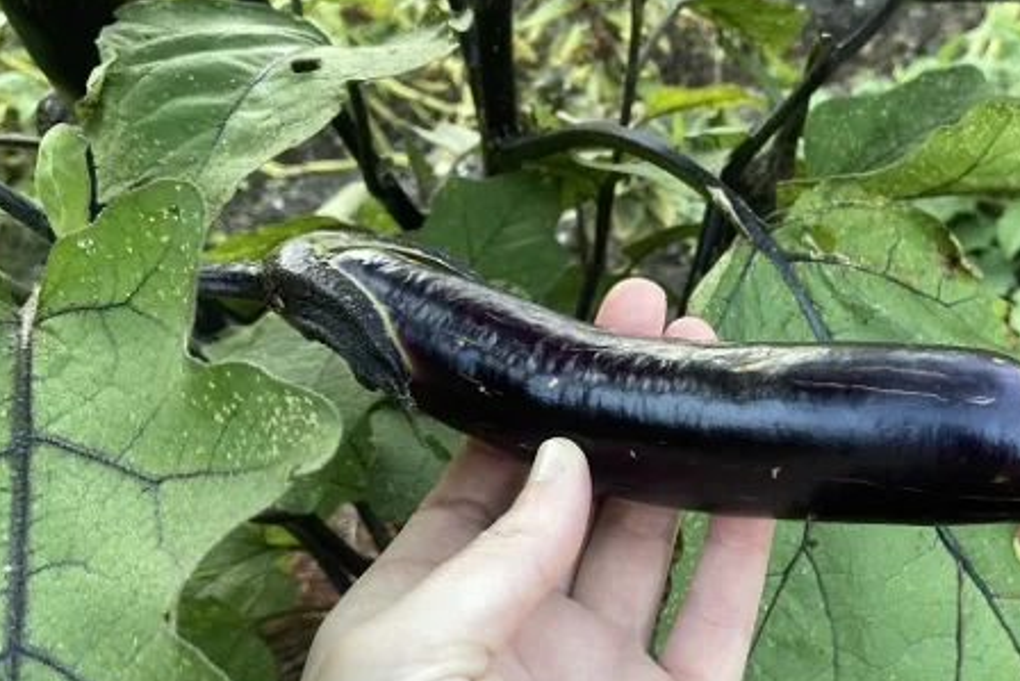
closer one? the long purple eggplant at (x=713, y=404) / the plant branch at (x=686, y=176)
The long purple eggplant.
